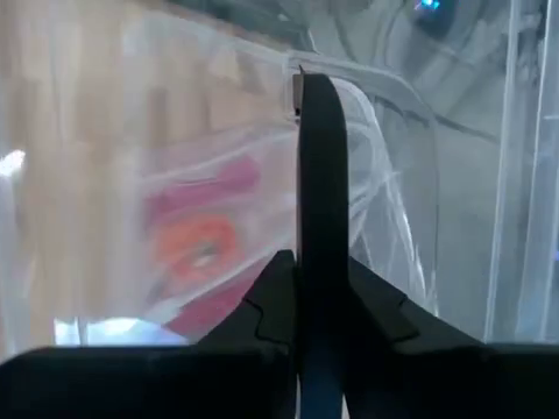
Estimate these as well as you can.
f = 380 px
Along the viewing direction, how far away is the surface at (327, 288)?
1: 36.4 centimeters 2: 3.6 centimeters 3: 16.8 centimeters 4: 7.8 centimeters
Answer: 4
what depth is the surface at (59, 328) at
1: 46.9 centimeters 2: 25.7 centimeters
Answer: 2
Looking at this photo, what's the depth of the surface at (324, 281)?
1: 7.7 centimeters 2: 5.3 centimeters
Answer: 1
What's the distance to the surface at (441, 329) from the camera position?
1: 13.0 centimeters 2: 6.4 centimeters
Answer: 2
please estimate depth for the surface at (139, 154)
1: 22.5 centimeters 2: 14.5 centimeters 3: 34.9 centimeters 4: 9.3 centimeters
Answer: 3
